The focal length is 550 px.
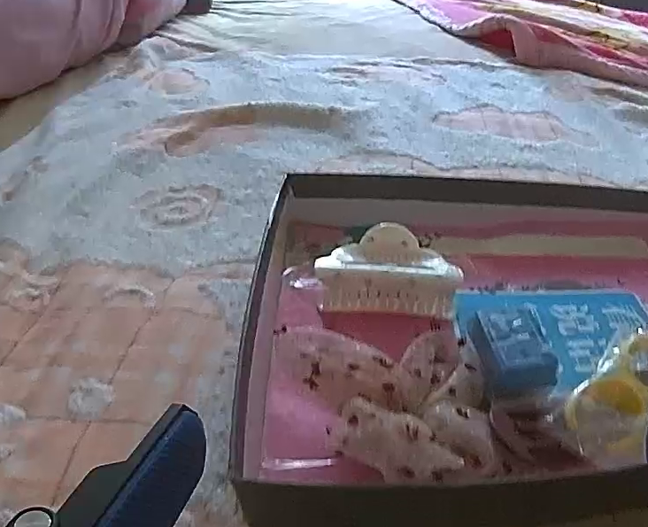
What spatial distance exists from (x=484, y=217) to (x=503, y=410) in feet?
0.574

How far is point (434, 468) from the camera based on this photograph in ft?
0.531

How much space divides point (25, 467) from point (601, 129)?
615mm

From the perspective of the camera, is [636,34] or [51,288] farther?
[636,34]

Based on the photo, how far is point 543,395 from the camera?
215 millimetres

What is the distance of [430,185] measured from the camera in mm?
349

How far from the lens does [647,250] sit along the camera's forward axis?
34.0 centimetres

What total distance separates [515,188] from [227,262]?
195mm

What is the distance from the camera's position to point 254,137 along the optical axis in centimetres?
49.1

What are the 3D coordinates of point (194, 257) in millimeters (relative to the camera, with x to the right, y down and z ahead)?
(-83, -4, 343)

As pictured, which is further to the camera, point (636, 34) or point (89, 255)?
point (636, 34)

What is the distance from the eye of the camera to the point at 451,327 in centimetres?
27.3

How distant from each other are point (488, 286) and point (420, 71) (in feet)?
1.489

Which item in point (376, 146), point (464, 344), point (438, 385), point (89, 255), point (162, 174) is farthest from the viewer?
point (376, 146)

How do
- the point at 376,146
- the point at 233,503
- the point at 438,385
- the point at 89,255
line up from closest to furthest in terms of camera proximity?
the point at 233,503, the point at 438,385, the point at 89,255, the point at 376,146

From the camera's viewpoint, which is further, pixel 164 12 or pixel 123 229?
pixel 164 12

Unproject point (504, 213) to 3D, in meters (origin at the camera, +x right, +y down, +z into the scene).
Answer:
(0.120, -0.034, 0.352)

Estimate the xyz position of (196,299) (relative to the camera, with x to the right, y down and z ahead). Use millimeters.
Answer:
(-73, 20, 305)

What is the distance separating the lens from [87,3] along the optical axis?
0.646 m

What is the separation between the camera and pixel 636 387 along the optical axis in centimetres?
19.8

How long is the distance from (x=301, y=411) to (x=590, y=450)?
121mm

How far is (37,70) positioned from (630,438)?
2.380ft

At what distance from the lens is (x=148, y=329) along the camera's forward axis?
11.10 inches
